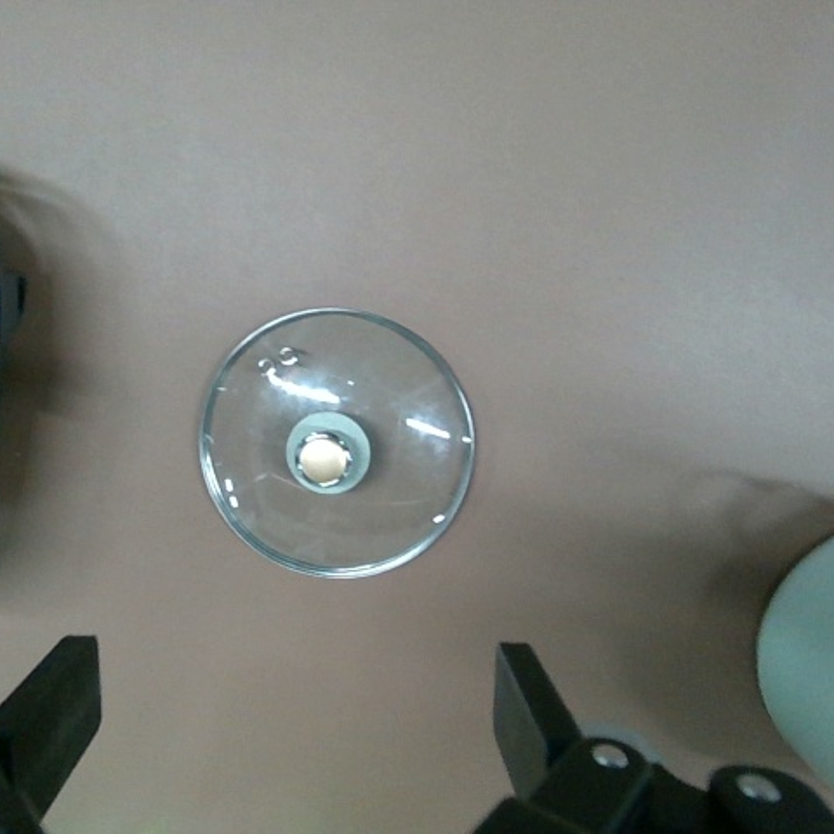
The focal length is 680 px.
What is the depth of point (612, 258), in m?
0.543
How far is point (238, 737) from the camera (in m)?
0.654
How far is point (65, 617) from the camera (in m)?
0.653
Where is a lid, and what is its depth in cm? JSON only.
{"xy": [336, 445], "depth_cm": 53.6}
